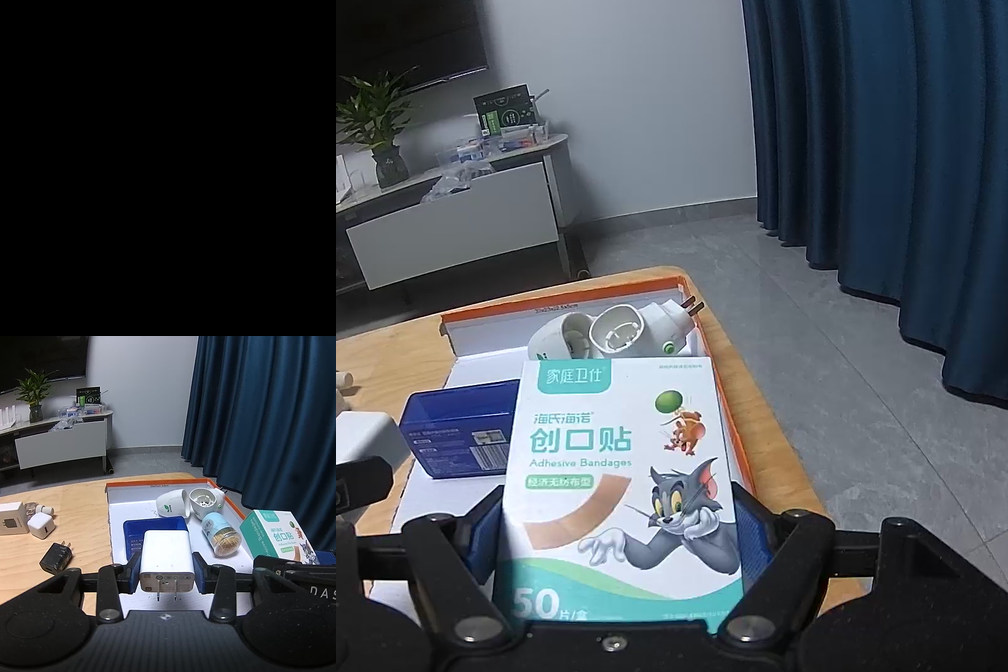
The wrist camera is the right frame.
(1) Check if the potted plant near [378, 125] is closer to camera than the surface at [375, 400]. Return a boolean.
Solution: false
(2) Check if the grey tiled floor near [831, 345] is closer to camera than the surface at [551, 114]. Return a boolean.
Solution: true
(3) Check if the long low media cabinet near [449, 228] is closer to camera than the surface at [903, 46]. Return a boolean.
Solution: false
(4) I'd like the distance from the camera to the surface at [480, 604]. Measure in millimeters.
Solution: 56 mm
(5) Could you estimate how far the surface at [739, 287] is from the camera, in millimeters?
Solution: 1303 mm
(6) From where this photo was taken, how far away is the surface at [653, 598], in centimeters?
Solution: 9.3 cm
